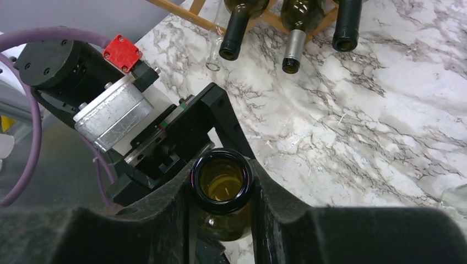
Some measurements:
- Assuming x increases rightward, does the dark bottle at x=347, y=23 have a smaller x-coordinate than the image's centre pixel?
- no
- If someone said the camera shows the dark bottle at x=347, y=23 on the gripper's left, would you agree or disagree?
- disagree
